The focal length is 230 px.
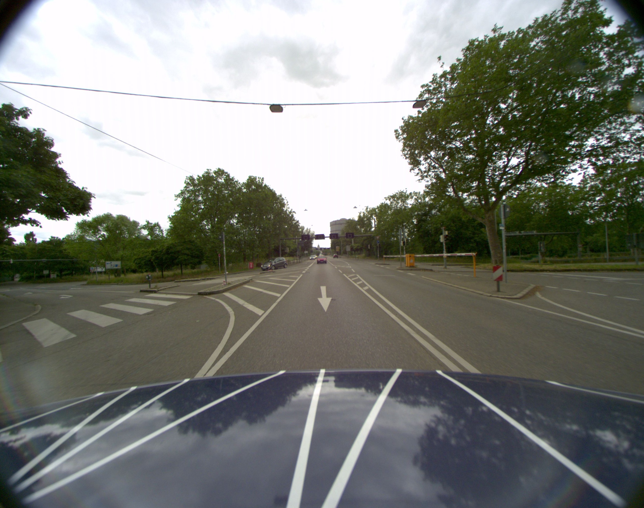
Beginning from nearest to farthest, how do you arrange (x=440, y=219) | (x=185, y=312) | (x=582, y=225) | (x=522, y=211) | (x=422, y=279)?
(x=185, y=312)
(x=422, y=279)
(x=440, y=219)
(x=582, y=225)
(x=522, y=211)

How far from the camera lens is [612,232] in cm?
3532

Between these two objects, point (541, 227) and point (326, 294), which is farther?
point (541, 227)

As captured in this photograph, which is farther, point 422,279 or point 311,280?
point 311,280

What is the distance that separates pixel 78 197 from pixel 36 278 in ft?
268

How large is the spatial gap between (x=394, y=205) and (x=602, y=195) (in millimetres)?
30510

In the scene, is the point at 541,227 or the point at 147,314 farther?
the point at 541,227

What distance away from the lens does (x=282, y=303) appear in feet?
26.3

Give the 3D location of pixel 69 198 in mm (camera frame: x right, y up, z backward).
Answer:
(-15651, 3620, -13977)

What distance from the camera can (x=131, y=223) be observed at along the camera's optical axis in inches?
1897

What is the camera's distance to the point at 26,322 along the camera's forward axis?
25.5ft

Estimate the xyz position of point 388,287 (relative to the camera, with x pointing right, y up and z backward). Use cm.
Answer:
(305, -145, -1049)

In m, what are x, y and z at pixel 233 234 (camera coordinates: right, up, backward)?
(-13.16, 3.21, -33.07)

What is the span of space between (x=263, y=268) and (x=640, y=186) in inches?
2020

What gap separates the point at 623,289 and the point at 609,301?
3099 millimetres

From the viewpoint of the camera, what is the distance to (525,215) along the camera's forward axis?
44.0 m

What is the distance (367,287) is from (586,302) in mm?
6998

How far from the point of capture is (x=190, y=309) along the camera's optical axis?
7990mm

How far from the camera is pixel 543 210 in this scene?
44908 millimetres

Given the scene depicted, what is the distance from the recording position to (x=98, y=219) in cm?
4689

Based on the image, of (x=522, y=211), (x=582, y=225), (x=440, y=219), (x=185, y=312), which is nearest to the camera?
(x=185, y=312)

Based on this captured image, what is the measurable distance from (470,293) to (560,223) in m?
48.9

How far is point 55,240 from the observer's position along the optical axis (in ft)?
200
